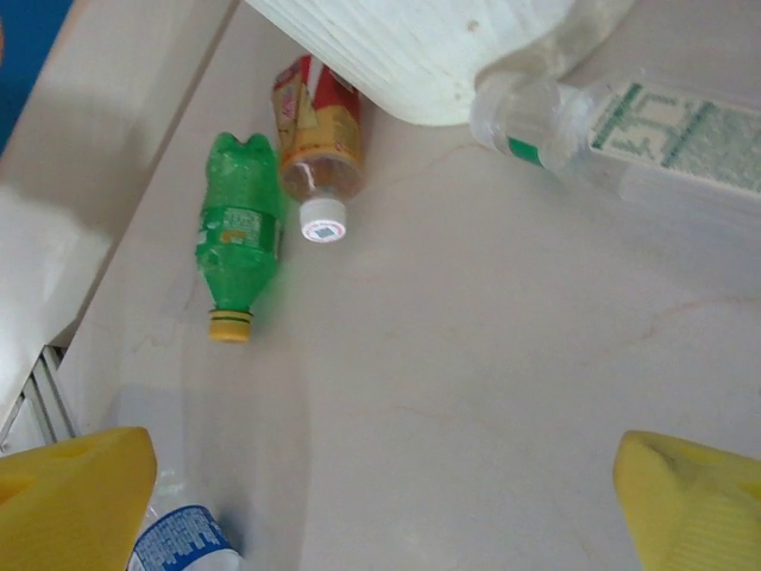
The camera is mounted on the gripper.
Prompt: If the green bottle at (241,238) slid straight away from the gripper, which way would it move across this image, right or left?
Response: left

Prompt: From the camera's viewpoint, on which side of the green-labelled bottle at (631,142) is the red-labelled bottle at (316,142) located: left or right?
Response: left

Prompt: Would tapping the green-labelled bottle at (631,142) from the right move it closer to the middle of the image?
Response: yes

Prompt: If fog creeps into the image from the top edge, which of the green bottle at (241,238) or the blue-capped bottle at (186,541) is swallowed first?
Response: the green bottle

Prompt: Imagine walking toward the camera from a point far beyond both objects along its line of sight. Which would you reach second, the blue-capped bottle at (186,541) or the green-labelled bottle at (631,142)?
Response: the green-labelled bottle

Prompt: Which half of the frame is the better place to drop a tool that must not touch the green bottle at (241,238), right or left?
Response: right

